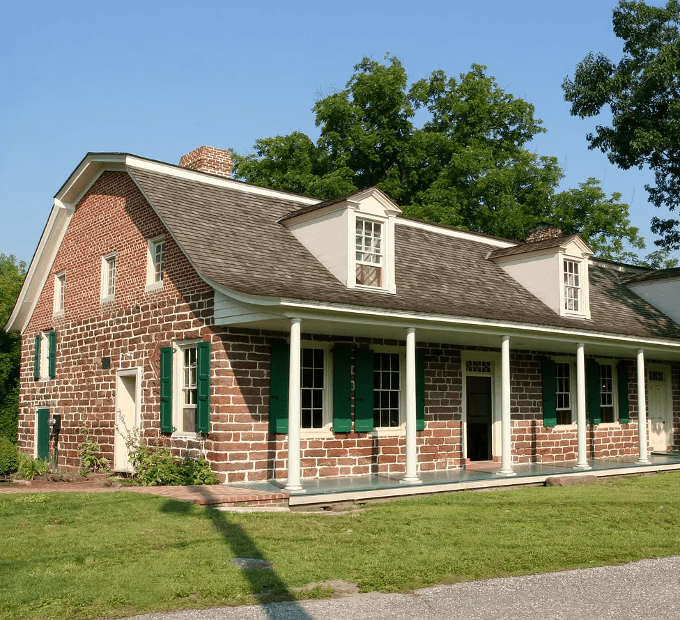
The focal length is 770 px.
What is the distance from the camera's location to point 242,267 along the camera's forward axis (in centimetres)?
1286

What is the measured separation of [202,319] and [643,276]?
603 inches

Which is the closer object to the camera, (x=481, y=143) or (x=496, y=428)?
(x=496, y=428)

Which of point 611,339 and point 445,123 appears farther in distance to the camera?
point 445,123

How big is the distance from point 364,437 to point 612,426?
8.49 m

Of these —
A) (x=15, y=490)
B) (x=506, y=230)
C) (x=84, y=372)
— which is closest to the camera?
(x=15, y=490)

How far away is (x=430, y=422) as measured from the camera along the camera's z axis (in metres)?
15.3

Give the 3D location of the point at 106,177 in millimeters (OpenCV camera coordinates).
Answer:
(-4972, -2823, 16359)

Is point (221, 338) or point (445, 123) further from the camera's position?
point (445, 123)

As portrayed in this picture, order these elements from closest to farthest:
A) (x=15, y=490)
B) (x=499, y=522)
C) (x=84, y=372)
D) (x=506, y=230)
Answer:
(x=499, y=522), (x=15, y=490), (x=84, y=372), (x=506, y=230)

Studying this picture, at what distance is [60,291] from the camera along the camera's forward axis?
18.1 meters

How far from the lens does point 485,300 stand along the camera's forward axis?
16.0 meters

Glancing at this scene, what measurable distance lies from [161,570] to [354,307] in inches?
231

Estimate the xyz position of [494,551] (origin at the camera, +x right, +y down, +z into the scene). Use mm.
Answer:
(1605, 2511, 8000)

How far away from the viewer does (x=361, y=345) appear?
14.3 meters

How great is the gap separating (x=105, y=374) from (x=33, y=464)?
2.81 metres

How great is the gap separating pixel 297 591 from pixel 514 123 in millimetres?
33104

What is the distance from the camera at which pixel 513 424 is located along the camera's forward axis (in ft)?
55.5

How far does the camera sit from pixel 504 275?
1856 centimetres

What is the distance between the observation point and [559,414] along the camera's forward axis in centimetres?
1828

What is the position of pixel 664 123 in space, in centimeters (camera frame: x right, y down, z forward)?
(898, -516, 2130)

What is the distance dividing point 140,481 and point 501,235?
75.9 ft

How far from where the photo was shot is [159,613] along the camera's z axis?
19.0 ft
